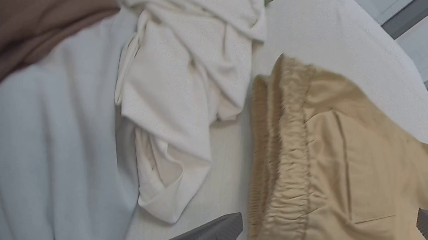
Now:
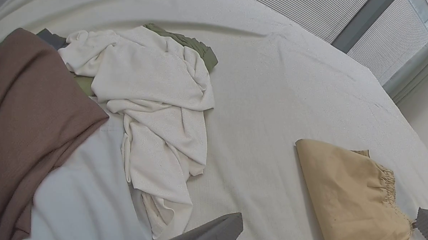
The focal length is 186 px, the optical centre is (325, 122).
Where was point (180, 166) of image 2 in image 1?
[206, 100]
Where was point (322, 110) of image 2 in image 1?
[377, 86]
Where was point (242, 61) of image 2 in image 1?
[300, 8]
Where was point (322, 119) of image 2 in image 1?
[377, 96]
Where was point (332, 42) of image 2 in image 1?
[381, 25]
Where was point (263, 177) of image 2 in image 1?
hidden
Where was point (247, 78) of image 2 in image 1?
[305, 27]
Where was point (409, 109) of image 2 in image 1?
out of view
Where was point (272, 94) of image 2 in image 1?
[330, 52]
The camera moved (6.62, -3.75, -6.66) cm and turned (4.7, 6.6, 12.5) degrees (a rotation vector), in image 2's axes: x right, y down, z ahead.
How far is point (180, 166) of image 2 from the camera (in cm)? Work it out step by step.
Match in image 1: (206, 100)
Lens distortion: too large to triangulate
Depth by eye ≈ 17.8 cm
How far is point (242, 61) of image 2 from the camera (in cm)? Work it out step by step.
Match in image 1: (300, 8)
Lens distortion: too large to triangulate
Depth by eye ≈ 42.9 cm
